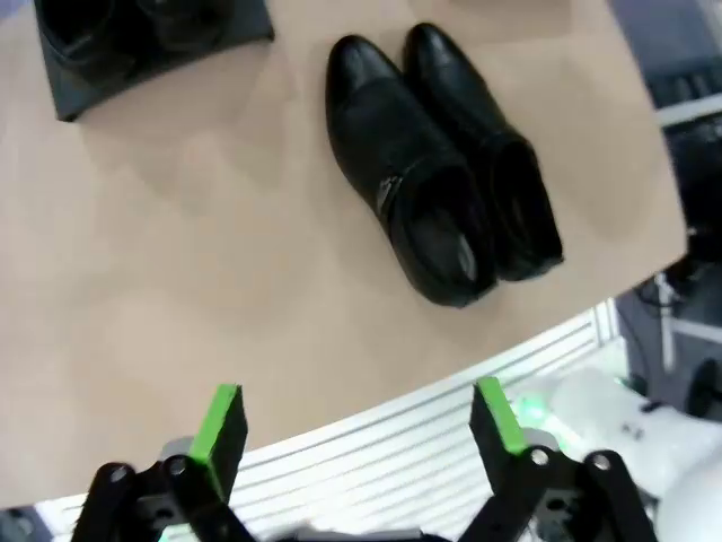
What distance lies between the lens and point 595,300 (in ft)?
1.46

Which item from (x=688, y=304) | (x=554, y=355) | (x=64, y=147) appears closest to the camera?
(x=64, y=147)

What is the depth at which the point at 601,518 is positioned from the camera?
0.07 m

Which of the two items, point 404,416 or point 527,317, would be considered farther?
point 404,416

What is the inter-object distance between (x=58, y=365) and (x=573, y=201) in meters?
0.61

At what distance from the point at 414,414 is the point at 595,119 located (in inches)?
18.59

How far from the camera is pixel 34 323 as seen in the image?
0.33 metres

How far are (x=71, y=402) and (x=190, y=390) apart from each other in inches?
5.66

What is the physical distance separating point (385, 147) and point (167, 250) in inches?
8.72

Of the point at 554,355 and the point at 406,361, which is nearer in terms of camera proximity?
the point at 406,361

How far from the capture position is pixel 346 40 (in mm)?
346

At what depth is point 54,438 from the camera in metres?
0.34

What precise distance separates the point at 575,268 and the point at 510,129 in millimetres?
202

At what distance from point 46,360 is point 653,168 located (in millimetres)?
797

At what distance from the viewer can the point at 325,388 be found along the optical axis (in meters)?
0.39

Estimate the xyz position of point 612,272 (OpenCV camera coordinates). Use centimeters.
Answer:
(31.8, -0.6, 45.1)

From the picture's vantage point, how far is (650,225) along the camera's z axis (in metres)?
0.46

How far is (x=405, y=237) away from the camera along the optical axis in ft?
1.07

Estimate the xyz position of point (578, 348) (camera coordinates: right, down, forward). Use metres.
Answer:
(0.356, 0.116, 0.599)

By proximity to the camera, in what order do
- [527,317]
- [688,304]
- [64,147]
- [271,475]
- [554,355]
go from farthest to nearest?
[688,304], [554,355], [271,475], [527,317], [64,147]

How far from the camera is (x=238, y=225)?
1.215ft

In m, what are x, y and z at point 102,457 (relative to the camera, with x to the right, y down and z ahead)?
(-0.282, 0.197, 0.354)

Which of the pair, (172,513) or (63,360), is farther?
(63,360)
